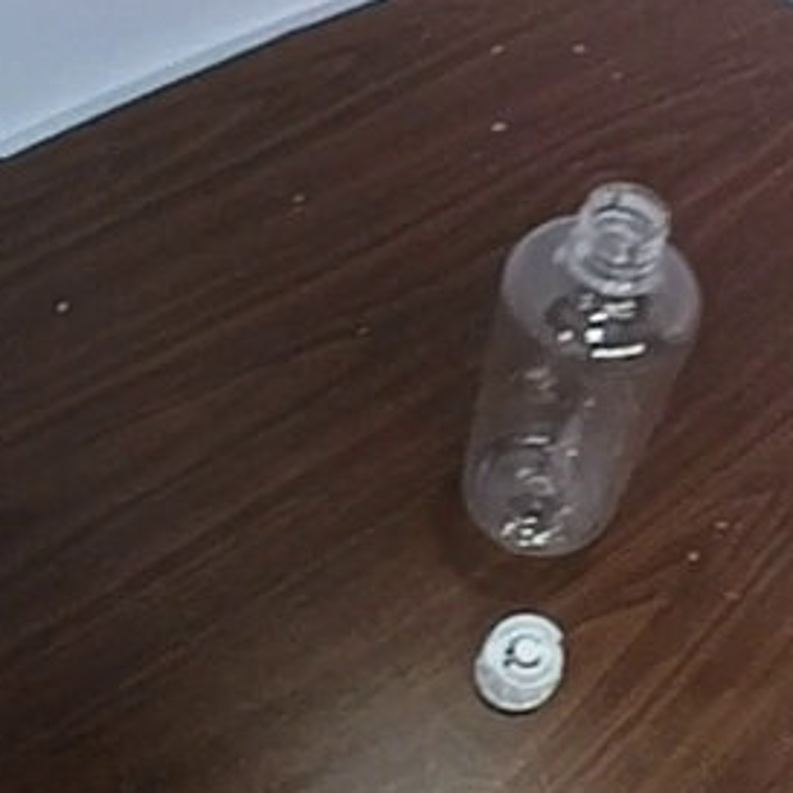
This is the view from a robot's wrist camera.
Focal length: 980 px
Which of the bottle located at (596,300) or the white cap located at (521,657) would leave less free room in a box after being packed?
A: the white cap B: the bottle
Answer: B
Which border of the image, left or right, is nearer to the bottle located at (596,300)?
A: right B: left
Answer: A
